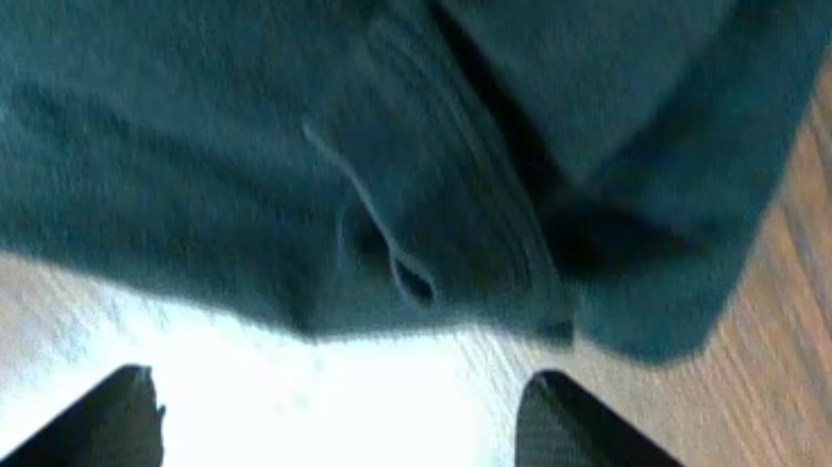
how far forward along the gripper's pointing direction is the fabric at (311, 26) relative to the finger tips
About 0.094 m, forward only.
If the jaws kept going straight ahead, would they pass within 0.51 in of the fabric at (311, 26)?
No.
